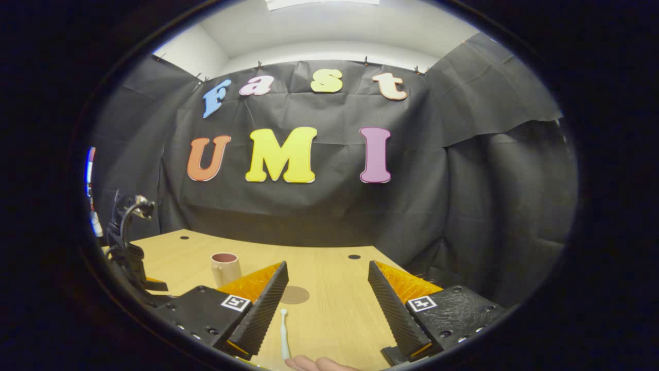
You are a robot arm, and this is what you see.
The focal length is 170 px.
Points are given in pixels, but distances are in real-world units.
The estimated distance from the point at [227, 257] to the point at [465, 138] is 1126 mm.
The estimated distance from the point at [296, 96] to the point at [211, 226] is 974 mm.
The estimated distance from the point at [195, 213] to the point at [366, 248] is 986 mm.
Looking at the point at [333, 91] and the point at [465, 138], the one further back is the point at [333, 91].
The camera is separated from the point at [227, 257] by 372 mm.
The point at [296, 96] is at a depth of 800 mm.
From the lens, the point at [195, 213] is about 714 mm away.
